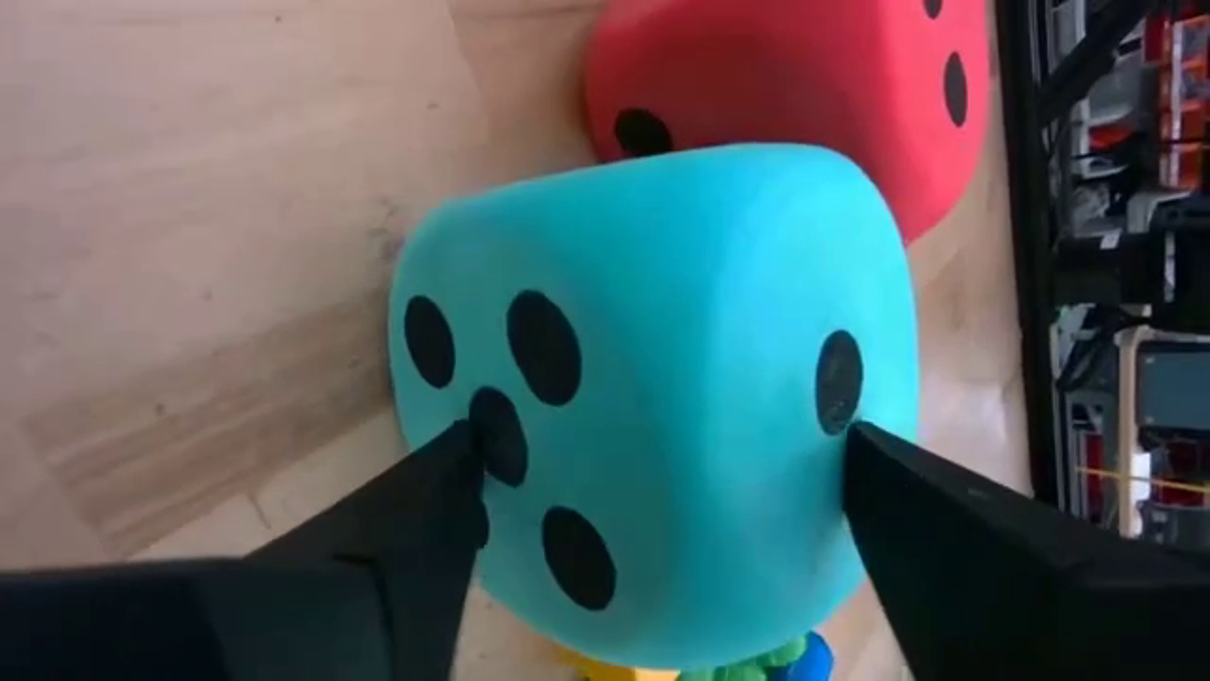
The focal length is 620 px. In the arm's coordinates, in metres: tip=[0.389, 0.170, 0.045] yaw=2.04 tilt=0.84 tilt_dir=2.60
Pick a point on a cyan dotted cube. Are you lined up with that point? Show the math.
Cyan dotted cube: pixel (681, 381)
Spot straight below the gripper: (666, 446)
Offset right in the image ≈ -0.022 m, ignoring height (the point only appears right of the landing spot because of the viewpoint)
Offset up in the image ≈ 0.012 m
Image right, in the arm's axes = (cos(yaw), sin(yaw)) = (cos(2.04), sin(2.04)) = (-0.452, 0.892)
Image up, in the arm's axes = (-sin(yaw), cos(yaw)) = (-0.892, -0.452)
Move = offset right * image right + offset up * image up = -0.022 * (-0.452, 0.892) + 0.012 * (-0.892, -0.452) = (-0.001, -0.025) m
New position = tip + move = (0.389, 0.170) + (-0.001, -0.025) = (0.388, 0.145) m
Distance to move = sqrt((-0.001)^2 + (-0.025)^2) = 0.025 m
Lined up (within 0.02 m)? 0.025 >= 0.02, so no
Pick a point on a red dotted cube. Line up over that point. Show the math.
Red dotted cube: pixel (795, 86)
Spot straight below the gripper: (666, 446)
Offset right in the image ≈ 0.038 m
Offset up in the image ≈ 0.076 m
Image right, in the arm's axes = (cos(yaw), sin(yaw)) = (cos(2.04), sin(2.04)) = (-0.452, 0.892)
Image up, in the arm's axes = (-sin(yaw), cos(yaw)) = (-0.892, -0.452)
Move = offset right * image right + offset up * image up = 0.038 * (-0.452, 0.892) + 0.076 * (-0.892, -0.452) = (-0.085, 0.000) m
New position = tip + move = (0.389, 0.170) + (-0.085, 0.000) = (0.304, 0.170) m
Distance to move = sqrt((-0.085)^2 + 0.000^2) = 0.085 m
Lined up before the move (within 0.02 m)? 0.085 >= 0.02, so no
